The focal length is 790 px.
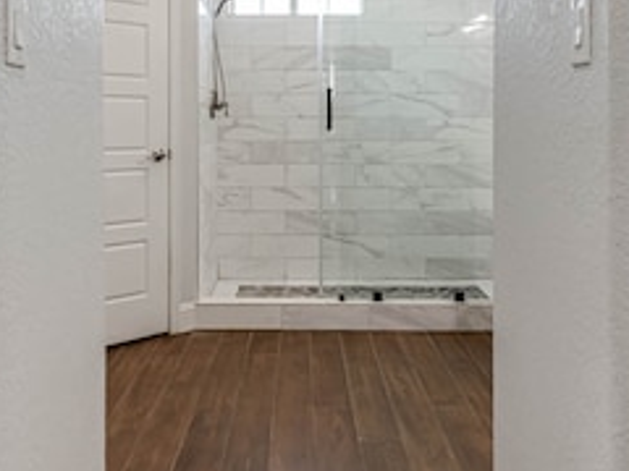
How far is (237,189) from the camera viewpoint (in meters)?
4.58

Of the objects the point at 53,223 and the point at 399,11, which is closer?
the point at 53,223

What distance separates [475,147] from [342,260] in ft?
3.29

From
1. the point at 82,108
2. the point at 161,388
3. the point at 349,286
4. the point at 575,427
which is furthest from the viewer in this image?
the point at 349,286

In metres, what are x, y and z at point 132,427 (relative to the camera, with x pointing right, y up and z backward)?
(-0.63, -0.65, -2.85)

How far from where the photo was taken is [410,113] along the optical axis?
4.51 metres

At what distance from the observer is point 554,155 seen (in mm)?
1382

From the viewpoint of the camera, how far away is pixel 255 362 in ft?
11.8

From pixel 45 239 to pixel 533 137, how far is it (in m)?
0.91

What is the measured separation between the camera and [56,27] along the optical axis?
54.8 inches

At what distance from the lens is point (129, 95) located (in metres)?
3.73

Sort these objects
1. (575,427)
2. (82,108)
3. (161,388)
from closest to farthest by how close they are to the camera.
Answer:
(575,427) < (82,108) < (161,388)

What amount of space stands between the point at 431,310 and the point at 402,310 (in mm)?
144

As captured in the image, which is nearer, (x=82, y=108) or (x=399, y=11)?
(x=82, y=108)

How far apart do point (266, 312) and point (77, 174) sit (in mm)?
2590

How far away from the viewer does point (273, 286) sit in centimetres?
445

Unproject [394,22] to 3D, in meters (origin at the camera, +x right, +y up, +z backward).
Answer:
(0.46, 1.24, -4.46)

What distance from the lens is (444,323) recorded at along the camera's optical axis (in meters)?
4.09

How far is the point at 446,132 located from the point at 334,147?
655mm

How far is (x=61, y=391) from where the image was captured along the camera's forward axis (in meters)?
1.54

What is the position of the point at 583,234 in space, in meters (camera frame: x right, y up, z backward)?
(0.42, 0.01, -1.26)

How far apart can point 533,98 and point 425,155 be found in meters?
3.06

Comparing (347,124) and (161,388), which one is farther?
(347,124)
